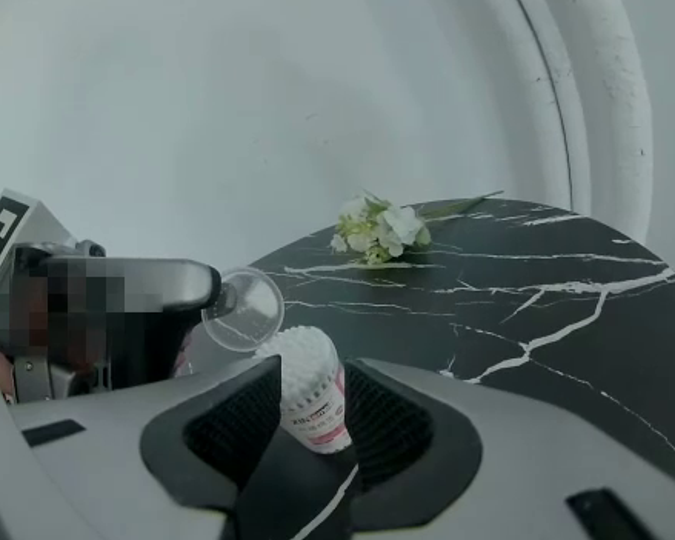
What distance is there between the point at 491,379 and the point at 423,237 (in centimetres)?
18.1

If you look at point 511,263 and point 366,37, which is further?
point 366,37

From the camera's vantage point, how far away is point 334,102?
507 millimetres

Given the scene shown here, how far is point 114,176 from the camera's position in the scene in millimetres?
441

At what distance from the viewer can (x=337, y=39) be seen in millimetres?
442

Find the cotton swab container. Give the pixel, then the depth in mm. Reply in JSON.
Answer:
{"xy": [312, 391], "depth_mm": 110}

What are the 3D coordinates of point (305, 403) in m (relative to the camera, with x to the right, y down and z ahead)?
(-0.015, 0.068, 0.109)

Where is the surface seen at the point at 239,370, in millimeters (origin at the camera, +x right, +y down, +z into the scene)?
(-42, 44, 93)

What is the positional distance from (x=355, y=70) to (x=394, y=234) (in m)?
0.50

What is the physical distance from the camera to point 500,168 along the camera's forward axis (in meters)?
0.66

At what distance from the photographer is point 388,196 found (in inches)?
24.45

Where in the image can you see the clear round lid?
(242, 310)

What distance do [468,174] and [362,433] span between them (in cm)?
76.1

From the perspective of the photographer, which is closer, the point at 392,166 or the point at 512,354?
the point at 512,354

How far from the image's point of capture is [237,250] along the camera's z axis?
1.953 feet

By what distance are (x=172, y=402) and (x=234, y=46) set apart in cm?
72.4

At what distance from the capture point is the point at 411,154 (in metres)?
0.59

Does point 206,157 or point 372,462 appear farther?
point 206,157

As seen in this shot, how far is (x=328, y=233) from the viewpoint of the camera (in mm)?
564
